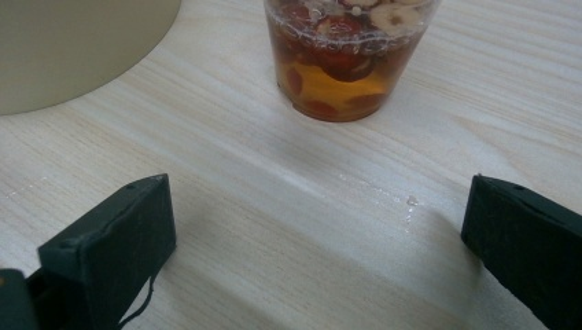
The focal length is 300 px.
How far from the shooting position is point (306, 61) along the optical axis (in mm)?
93

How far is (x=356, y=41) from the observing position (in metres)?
0.084

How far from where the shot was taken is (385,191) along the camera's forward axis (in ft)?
0.343

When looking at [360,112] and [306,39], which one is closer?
[306,39]

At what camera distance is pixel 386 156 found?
0.111 m

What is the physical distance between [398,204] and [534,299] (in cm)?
4.4

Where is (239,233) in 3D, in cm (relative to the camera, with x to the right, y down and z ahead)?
(-1.7, 2.2, 9.8)

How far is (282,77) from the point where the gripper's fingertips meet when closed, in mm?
41

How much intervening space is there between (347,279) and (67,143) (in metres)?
0.115

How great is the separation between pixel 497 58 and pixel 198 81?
13.3 cm

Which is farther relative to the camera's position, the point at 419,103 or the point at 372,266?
the point at 419,103

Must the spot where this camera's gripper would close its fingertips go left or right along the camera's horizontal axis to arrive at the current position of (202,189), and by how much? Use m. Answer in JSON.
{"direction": "left", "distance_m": 0.040}

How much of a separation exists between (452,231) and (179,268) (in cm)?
8.9

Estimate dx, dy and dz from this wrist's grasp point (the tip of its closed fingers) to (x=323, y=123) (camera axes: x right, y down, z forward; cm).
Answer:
(0.4, -2.3, 0.5)

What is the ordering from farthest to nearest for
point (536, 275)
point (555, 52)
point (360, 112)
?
point (555, 52)
point (360, 112)
point (536, 275)

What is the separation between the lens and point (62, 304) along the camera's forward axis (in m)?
0.053

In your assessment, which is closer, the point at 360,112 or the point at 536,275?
the point at 536,275

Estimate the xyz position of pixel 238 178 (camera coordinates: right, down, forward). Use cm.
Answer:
(-1.9, 0.5, 10.7)

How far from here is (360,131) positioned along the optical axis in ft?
0.380

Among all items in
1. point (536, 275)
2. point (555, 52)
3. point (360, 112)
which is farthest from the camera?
point (555, 52)

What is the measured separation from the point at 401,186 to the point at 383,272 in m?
0.031

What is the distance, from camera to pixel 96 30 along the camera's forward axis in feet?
0.372

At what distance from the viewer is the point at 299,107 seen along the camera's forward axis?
0.118 meters

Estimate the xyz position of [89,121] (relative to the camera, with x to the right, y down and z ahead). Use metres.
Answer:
(-0.081, -0.017, 0.119)

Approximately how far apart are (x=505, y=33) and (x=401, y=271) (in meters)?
0.126

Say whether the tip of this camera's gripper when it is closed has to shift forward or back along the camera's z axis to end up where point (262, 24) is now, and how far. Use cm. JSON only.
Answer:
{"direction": "forward", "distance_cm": 3.2}

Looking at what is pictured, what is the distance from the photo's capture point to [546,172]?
0.353 feet
